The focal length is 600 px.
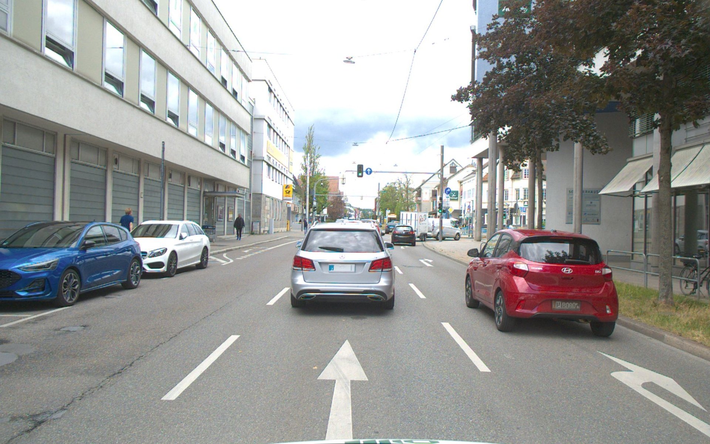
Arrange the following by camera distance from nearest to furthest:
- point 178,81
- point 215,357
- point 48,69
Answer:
point 215,357, point 48,69, point 178,81

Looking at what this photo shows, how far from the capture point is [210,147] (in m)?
34.2

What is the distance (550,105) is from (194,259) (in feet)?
36.8

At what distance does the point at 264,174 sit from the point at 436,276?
126ft

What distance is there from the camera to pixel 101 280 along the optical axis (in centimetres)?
1156

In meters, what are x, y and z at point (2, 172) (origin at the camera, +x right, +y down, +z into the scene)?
(-9.54, -1.15, 15.88)

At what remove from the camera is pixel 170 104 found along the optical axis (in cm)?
2933

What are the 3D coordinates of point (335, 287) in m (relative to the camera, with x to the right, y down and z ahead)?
(-0.40, 1.02, 9.34)

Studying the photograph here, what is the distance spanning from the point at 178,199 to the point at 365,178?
71.1 feet

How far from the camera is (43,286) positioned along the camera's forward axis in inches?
394

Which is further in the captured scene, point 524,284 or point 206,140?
point 206,140

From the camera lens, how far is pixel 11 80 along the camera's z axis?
1458 centimetres

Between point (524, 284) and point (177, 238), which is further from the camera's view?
point (177, 238)

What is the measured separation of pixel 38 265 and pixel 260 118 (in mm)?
44549

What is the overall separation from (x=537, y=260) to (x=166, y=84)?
2243 centimetres

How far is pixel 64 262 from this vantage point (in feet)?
34.2

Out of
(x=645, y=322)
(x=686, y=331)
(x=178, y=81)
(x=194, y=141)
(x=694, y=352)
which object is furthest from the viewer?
(x=194, y=141)

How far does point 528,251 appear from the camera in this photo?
8264mm

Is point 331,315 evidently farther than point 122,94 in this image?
No

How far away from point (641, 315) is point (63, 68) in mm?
15997

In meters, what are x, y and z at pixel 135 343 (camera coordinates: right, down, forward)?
(-2.79, 1.47, 7.37)

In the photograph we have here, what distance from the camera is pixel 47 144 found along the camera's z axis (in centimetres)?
1812

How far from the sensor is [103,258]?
11.7 meters
